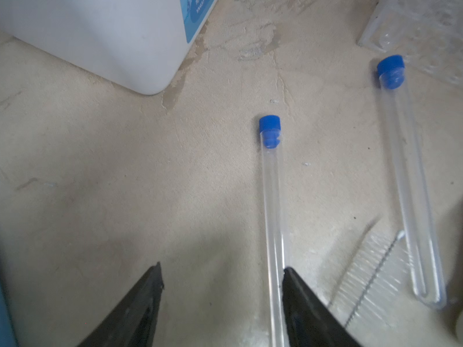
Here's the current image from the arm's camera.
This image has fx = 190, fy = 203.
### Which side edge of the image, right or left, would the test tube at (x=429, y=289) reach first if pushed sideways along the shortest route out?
right

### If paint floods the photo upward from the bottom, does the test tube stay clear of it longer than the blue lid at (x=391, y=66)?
no

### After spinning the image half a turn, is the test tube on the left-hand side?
yes

